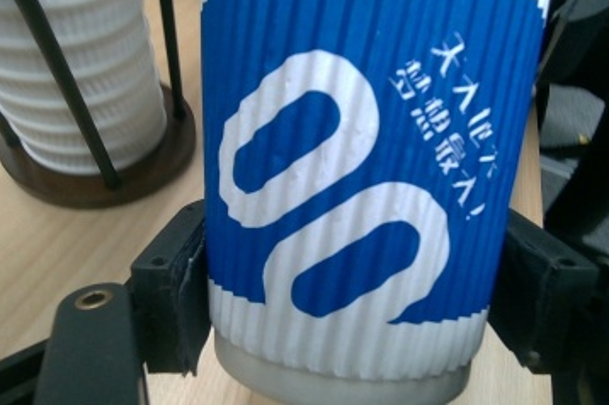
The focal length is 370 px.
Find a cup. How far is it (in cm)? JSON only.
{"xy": [366, 91], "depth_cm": 5.2}
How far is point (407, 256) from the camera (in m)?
0.059
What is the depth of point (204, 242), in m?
0.079
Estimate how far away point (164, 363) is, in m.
0.070
